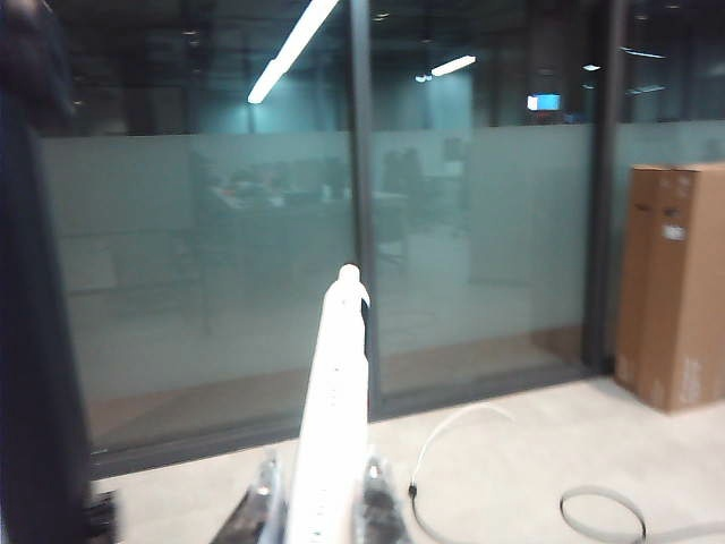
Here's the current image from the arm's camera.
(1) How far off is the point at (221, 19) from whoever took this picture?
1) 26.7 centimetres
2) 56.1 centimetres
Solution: 2
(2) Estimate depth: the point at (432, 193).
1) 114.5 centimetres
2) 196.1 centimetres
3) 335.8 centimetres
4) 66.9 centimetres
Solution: 4
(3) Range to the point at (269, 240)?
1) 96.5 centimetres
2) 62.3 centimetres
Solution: 2
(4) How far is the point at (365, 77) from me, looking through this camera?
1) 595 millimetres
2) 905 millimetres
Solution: 1
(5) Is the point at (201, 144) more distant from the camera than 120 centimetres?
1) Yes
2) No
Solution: 2
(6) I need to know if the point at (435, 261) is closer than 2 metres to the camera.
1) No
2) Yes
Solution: 2
